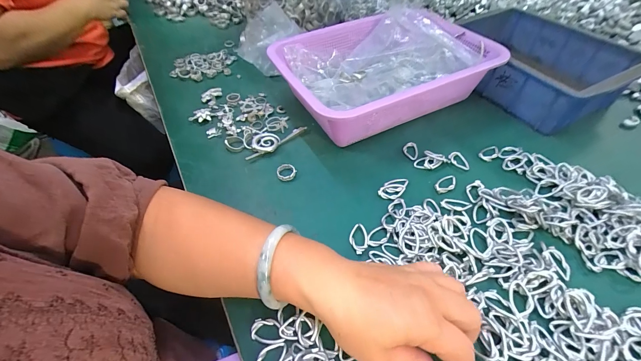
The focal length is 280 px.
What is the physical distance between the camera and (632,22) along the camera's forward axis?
0.476 m

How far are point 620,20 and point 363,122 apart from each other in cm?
52.5

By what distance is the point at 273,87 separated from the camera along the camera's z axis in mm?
510

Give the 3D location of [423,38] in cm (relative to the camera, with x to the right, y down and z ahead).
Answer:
(15.6, -21.4, 42.6)

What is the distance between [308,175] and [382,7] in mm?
389

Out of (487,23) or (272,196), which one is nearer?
(272,196)

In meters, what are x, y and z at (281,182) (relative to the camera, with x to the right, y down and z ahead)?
(-0.050, 0.002, 0.360)

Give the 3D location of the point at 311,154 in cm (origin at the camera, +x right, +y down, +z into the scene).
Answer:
(-1.3, -3.6, 39.7)

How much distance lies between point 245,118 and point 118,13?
54.0 centimetres

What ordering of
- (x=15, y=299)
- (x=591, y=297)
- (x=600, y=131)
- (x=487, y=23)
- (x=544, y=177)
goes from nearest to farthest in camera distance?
(x=15, y=299)
(x=591, y=297)
(x=544, y=177)
(x=600, y=131)
(x=487, y=23)

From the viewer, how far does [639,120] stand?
39.9cm

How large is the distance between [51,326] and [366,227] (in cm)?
25.3

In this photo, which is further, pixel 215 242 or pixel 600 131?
pixel 600 131

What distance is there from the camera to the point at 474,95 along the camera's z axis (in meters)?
0.464

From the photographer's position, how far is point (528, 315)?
24.6 centimetres

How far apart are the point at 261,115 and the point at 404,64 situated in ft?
0.777

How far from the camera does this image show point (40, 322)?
0.146 m

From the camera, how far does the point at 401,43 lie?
0.449 m

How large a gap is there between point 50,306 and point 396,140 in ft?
1.244

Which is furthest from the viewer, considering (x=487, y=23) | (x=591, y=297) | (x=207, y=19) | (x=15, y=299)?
(x=207, y=19)

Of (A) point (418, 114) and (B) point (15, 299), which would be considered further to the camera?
(A) point (418, 114)

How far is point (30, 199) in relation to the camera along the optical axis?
0.602 ft

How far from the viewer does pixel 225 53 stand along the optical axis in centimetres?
56.7
